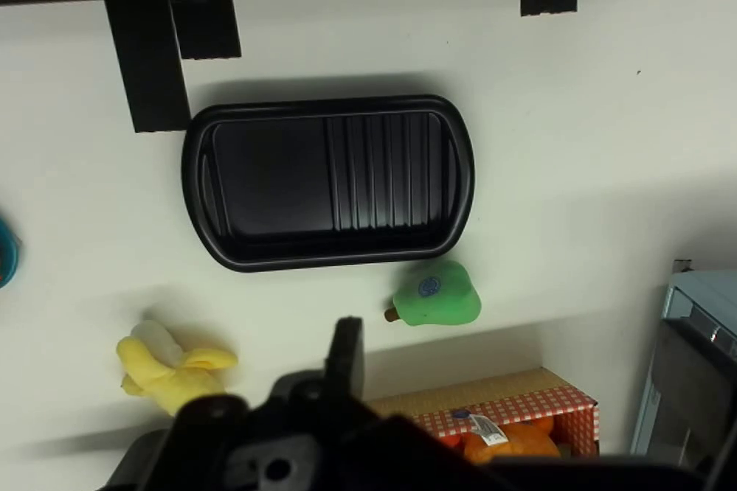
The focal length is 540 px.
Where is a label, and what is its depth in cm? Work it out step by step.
Position in the image: (486, 430)
Opposite edges: (470, 415), (501, 443)
Span in pixels = sqrt((501 - 470)**2 + (443 - 415)**2) = 42 px
Physical span ~ 3.9 cm
Distance from the camera = focal length * physical span / span in pixels = 540 * 3.9 / 42 = 50.1 cm
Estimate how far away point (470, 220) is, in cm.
54.0
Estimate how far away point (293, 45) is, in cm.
45.4
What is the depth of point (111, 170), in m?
0.481
